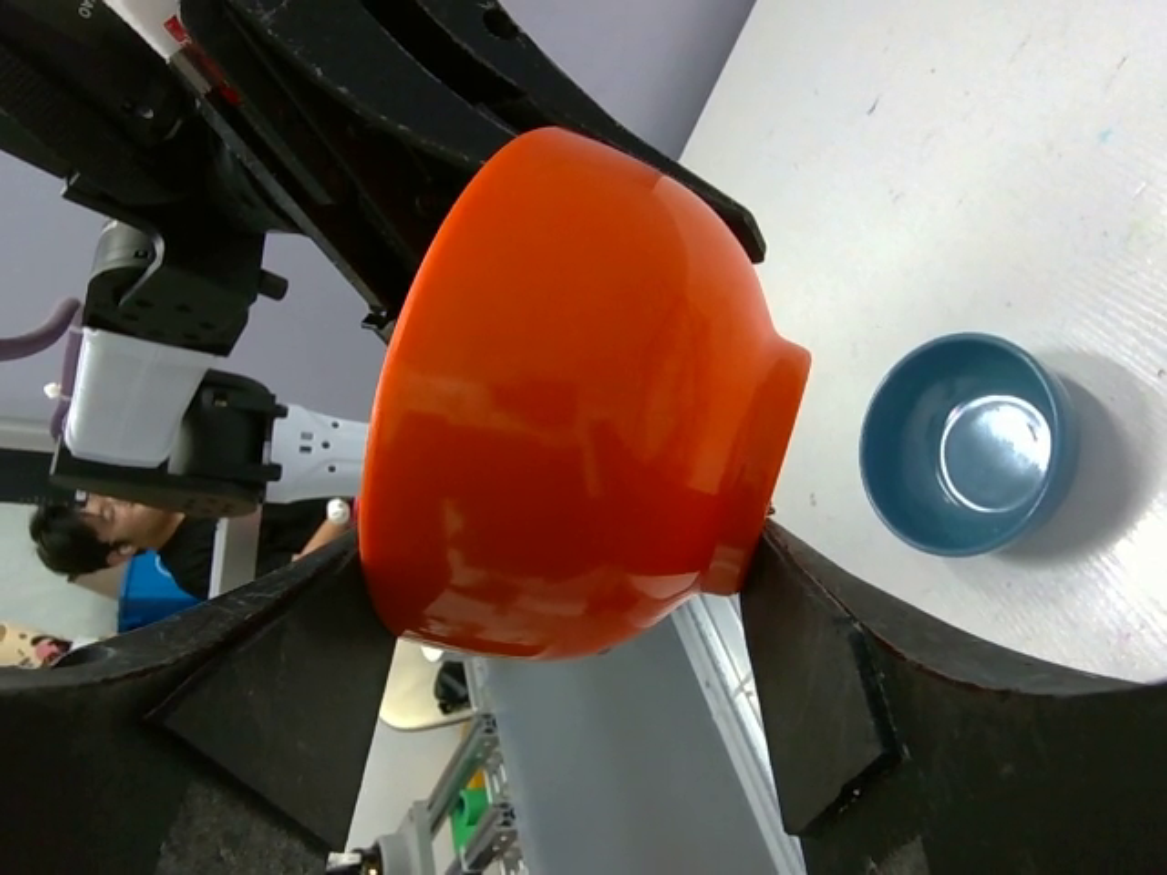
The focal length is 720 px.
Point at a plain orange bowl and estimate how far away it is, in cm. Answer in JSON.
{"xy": [589, 392], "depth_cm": 10.6}
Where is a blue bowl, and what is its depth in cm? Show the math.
Position in the image: (970, 427)
Edges: (970, 334), (970, 555)
Apparent span = 555 - 334 = 221 px
Physical span ≈ 11.4 cm
Distance = focal length × physical span / apparent span = 720 × 11.4 / 221 = 37.1 cm
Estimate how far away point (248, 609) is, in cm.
9.1
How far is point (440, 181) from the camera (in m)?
0.18
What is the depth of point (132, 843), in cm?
6.7
